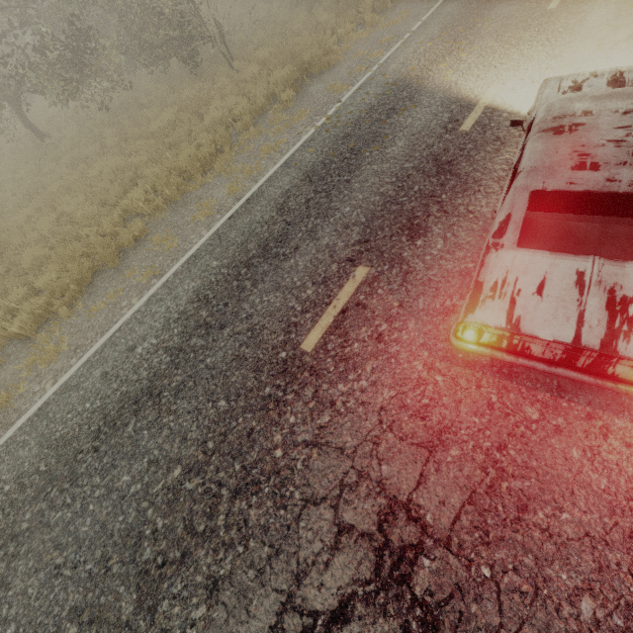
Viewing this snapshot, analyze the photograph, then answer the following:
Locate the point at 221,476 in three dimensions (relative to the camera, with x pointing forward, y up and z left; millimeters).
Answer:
(3467, -1750, 1045)

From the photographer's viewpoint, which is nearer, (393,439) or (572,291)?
(572,291)

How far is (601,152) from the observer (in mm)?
2607

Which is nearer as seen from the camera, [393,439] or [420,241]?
[393,439]

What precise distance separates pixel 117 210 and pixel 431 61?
893 cm

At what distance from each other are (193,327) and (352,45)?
1143cm

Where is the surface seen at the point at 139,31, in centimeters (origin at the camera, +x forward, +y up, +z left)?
(1388, 1251, 774)

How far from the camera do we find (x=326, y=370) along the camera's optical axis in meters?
3.82

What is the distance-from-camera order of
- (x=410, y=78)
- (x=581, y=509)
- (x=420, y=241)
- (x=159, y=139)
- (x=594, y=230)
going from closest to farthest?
(x=581, y=509), (x=594, y=230), (x=420, y=241), (x=410, y=78), (x=159, y=139)

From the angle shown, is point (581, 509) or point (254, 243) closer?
point (581, 509)

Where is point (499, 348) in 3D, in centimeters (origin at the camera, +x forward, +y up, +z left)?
(285, -29, -165)

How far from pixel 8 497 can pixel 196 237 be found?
5107 millimetres

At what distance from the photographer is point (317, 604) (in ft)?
8.67

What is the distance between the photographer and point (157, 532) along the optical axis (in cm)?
333

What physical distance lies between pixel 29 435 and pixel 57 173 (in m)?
11.0

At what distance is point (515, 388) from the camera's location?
3.14 m

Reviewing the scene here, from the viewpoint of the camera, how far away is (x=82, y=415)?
15.2 ft

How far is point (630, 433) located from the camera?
8.94ft

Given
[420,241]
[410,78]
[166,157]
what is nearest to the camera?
[420,241]

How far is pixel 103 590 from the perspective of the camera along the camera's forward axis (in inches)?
125

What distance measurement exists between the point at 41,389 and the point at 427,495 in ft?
21.3

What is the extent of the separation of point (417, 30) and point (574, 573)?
1253 cm

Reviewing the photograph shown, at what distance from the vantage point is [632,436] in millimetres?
2711
